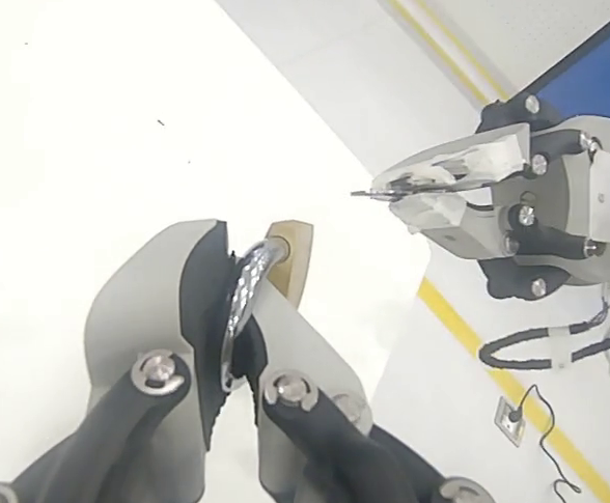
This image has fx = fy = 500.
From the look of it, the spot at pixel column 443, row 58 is 2.98 meters from the camera.
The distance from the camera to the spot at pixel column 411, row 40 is 2.83 meters.
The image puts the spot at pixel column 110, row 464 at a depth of 0.08 meters.
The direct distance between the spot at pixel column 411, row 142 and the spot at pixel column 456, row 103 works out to 0.73 meters.
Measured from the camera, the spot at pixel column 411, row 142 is 2.20 meters away.
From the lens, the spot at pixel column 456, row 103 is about 2.75 meters away.
